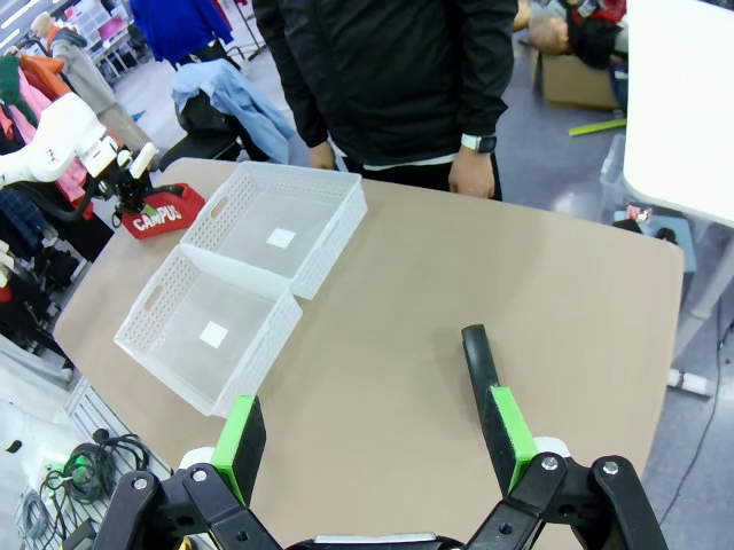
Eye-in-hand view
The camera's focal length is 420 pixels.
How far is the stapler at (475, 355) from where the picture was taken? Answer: Approximately 45.1 centimeters
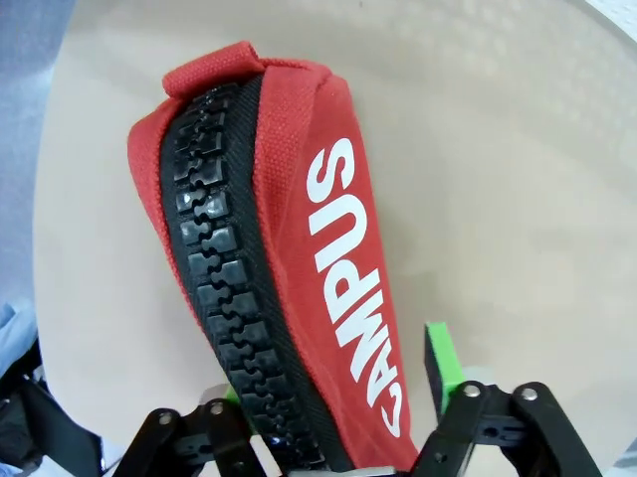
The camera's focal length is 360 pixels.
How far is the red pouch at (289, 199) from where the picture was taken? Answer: Approximately 10.1 centimeters
